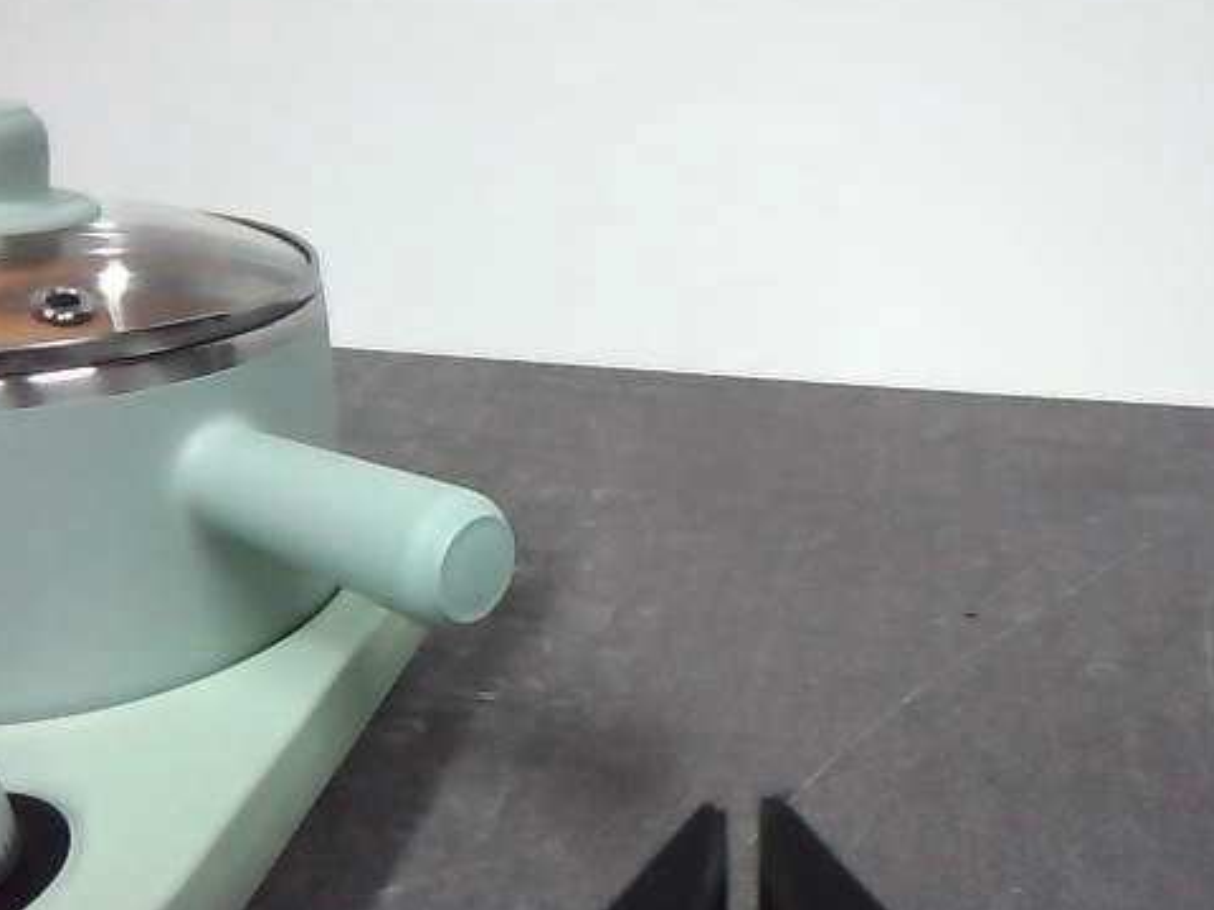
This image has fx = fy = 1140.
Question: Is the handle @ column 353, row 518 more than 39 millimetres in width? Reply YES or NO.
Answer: NO.

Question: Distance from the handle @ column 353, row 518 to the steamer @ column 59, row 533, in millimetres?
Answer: 74 millimetres.

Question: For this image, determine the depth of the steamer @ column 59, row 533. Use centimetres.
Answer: 26.5 centimetres.

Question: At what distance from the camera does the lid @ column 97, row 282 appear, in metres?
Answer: 0.275 metres.

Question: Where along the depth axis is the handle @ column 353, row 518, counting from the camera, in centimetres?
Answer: 25.2 centimetres.

